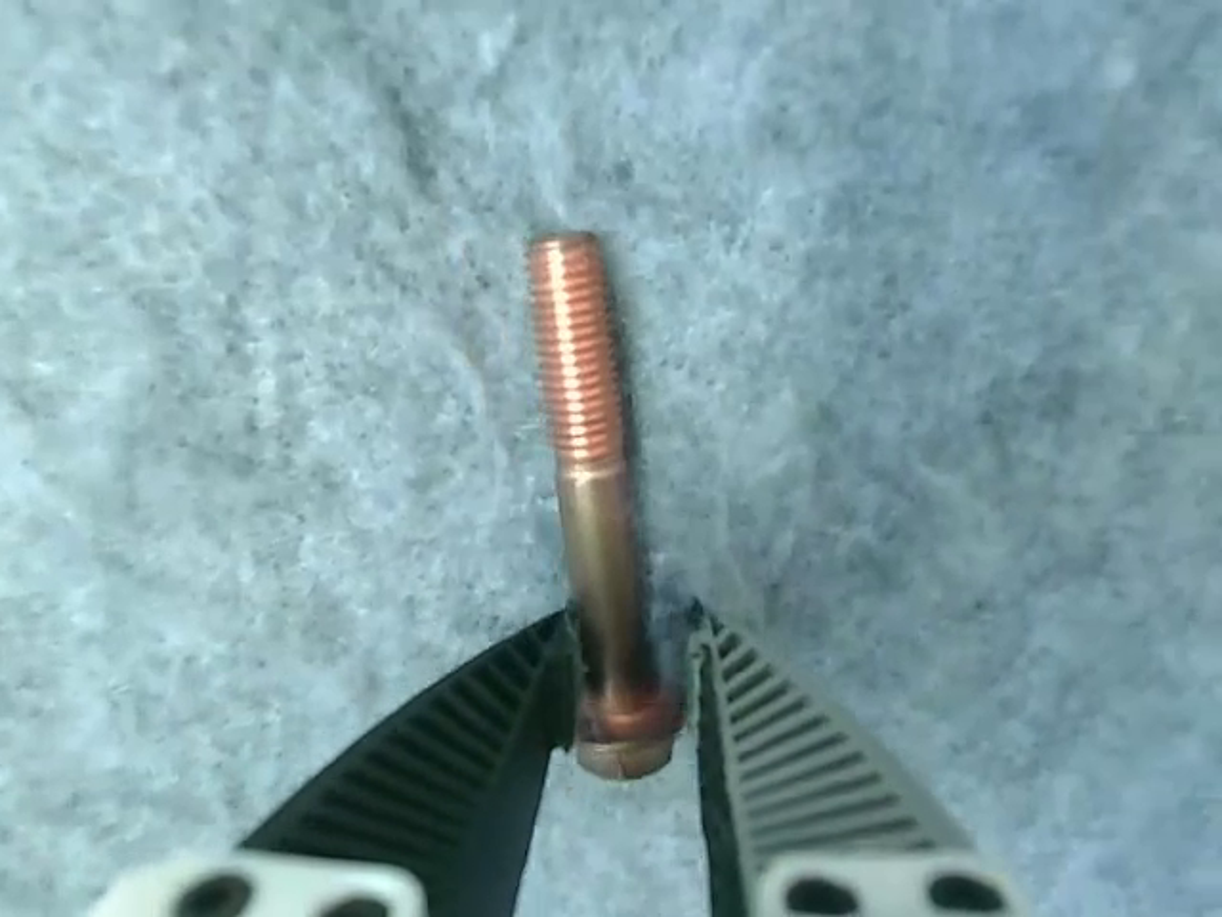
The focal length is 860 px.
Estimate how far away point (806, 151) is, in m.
0.10
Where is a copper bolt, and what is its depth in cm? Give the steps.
Location: (625, 711)
Endpoints: (578, 233), (631, 777)
Span in pixels = √((631 − 578)² + (777 − 233)²) = 547 px
True span ≈ 7.5 cm
Distance = focal length × true span / span in pixels = 860 × 7.5 / 547 = 11.8 cm
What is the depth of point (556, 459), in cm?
11.4
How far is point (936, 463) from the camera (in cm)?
12.7
